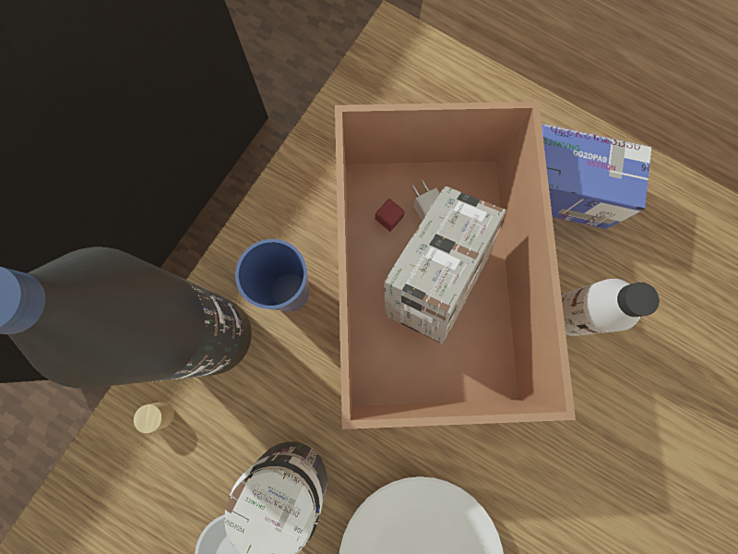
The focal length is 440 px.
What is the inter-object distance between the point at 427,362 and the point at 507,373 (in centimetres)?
9.2

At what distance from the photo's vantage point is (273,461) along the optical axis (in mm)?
388

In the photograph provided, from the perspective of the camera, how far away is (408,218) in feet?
1.74

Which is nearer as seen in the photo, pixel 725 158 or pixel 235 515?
pixel 235 515

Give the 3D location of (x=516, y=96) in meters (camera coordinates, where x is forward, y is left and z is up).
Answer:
(0.567, -0.189, 0.232)

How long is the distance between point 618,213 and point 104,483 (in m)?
0.63

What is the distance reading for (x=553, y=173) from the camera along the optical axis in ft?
1.54

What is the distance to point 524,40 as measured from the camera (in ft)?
2.40

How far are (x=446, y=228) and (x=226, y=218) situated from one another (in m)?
0.88

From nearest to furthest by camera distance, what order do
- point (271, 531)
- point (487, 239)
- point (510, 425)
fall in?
point (271, 531), point (487, 239), point (510, 425)

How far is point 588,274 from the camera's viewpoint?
52.6 centimetres

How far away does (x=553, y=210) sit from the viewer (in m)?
0.52

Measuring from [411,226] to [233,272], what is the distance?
0.22 m

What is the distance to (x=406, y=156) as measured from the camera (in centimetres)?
52.6

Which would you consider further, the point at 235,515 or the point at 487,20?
the point at 487,20

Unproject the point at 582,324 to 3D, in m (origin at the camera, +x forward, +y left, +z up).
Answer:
(0.453, -0.219, -0.049)

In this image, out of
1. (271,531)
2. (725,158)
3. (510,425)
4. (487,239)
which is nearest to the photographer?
(271,531)

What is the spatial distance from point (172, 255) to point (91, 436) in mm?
736

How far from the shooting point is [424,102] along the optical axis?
0.56 metres

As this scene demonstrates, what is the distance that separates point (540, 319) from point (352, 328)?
20.1 centimetres

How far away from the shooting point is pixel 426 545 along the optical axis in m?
0.46

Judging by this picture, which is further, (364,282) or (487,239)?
(364,282)

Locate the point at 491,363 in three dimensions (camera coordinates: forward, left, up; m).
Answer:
(0.501, -0.139, -0.098)
